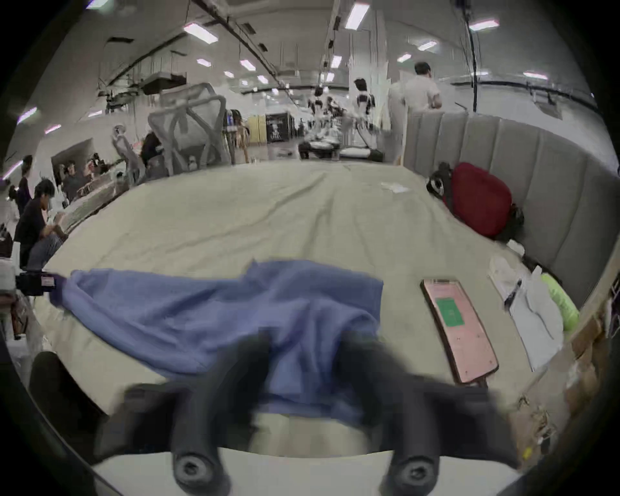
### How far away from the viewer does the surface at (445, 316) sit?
187 mm.

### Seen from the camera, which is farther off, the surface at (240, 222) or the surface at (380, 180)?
The surface at (380, 180).

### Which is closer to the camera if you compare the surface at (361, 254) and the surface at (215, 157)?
The surface at (361, 254).

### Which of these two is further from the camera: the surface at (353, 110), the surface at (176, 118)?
The surface at (353, 110).

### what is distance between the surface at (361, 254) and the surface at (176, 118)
1199 mm.

